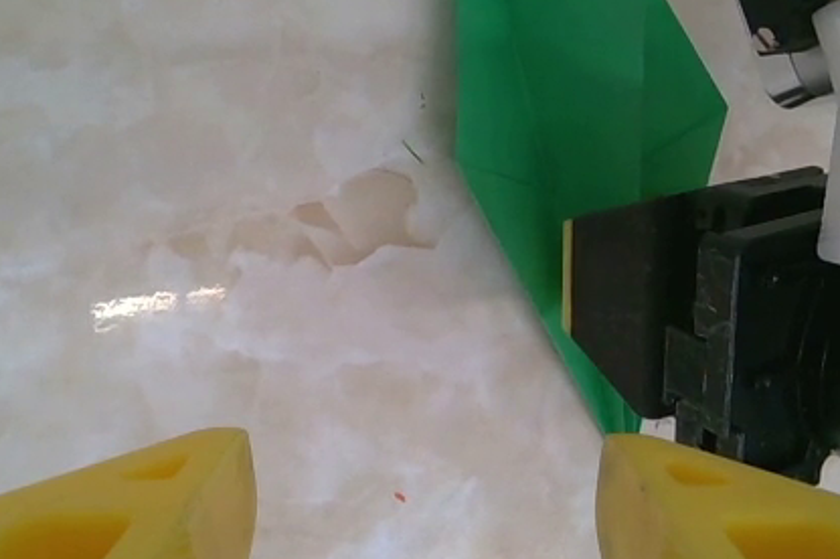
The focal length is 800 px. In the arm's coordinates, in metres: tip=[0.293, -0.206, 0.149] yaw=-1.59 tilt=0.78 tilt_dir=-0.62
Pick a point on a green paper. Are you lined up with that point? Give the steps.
Green paper: pixel (590, 102)
Spot straight below the gripper: (178, 380)
Gap right in the picture ≈ 0.114 m
Gap up in the picture ≈ 0.083 m
Picture right, in the arm's axes = (cos(yaw), sin(yaw)) = (cos(-1.59), sin(-1.59)) = (-0.019, -1.000)
Picture up, in the arm's axes = (-sin(yaw), cos(yaw)) = (1.000, -0.019)
Move = gap right · picture right + gap up · picture up = 0.114 · (-0.019, -1.000) + 0.083 · (1.000, -0.019) = (0.081, -0.116) m
Target = tip + move = (0.293, -0.206) + (0.081, -0.116) = (0.374, -0.322) m
Distance to move = √(0.081² + (-0.116)²) = 0.141 m
Lined up (within 0.02 m)? 0.141 ≥ 0.02, so no
